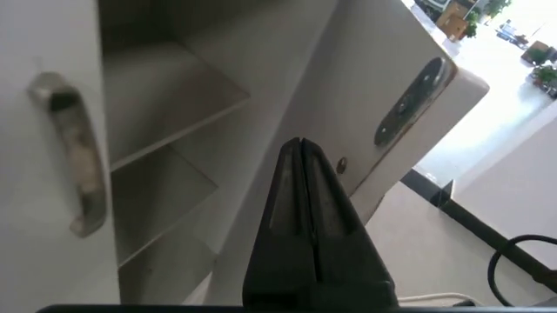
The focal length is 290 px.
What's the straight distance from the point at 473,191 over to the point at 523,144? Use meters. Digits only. 0.241
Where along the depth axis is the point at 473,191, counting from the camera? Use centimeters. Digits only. 113.8
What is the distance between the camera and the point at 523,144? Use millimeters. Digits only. 1034
